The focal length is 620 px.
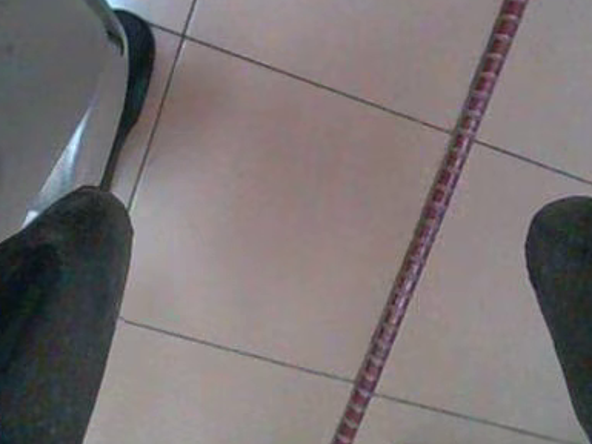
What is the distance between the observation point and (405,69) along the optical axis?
0.61 metres

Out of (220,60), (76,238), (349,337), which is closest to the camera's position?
(76,238)

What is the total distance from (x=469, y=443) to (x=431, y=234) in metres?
0.26

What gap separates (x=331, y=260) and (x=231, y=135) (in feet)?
0.55

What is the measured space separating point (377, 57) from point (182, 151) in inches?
8.34

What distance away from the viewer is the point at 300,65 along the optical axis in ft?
1.95

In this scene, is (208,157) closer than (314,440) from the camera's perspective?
Yes

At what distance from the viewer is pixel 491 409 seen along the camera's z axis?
0.72 meters

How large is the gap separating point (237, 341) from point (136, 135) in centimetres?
24.0

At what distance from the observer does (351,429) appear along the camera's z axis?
703mm

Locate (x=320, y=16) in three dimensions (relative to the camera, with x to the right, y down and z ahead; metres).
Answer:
(0.022, -0.197, 0.584)

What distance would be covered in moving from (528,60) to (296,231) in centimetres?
28.9

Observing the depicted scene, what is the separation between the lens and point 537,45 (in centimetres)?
61.7

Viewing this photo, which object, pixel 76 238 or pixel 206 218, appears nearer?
pixel 76 238

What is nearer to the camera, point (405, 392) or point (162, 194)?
point (162, 194)

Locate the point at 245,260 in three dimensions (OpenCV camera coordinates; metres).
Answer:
(-0.054, 0.039, 0.640)

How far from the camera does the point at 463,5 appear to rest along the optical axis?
59.8cm

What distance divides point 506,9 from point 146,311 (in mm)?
470

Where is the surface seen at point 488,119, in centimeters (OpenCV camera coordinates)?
(19.4, -10.5, 63.2)

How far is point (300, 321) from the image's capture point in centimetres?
66.6

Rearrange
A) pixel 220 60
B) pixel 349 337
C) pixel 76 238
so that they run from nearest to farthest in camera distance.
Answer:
pixel 76 238, pixel 220 60, pixel 349 337

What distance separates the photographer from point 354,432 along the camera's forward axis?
2.312 ft

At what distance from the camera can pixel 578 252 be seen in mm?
88
